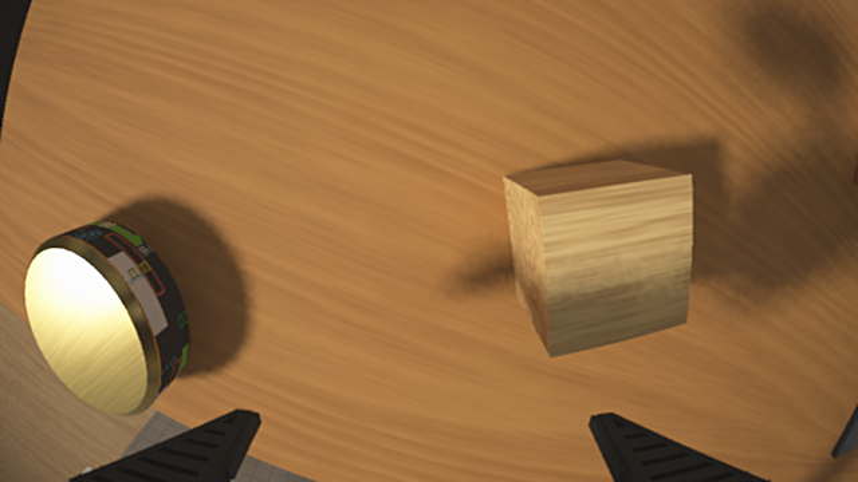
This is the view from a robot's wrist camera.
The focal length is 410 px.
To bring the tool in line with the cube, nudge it right.
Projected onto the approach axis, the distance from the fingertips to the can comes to 2.4cm.
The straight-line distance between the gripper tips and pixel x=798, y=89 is 22.3cm.
